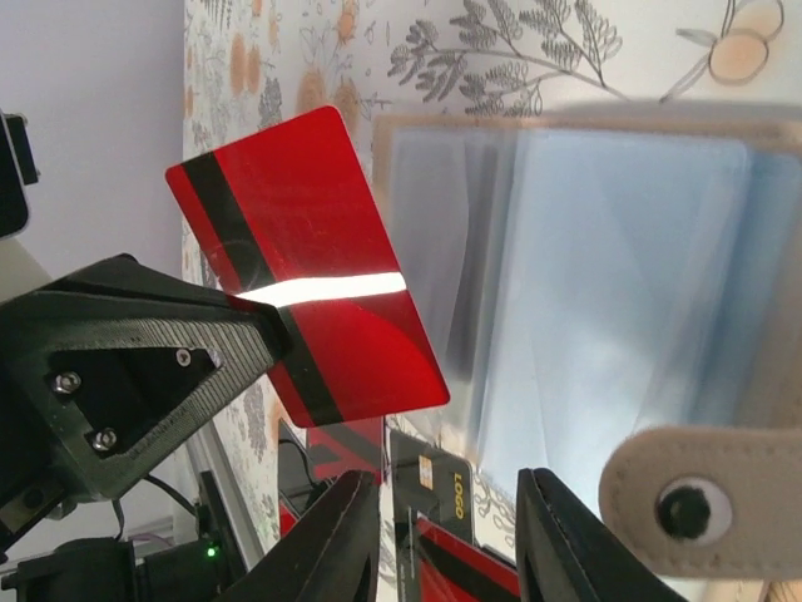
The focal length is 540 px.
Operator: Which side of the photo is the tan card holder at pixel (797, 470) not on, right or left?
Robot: Left.
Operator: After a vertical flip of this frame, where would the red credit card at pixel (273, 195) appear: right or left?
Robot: Left.
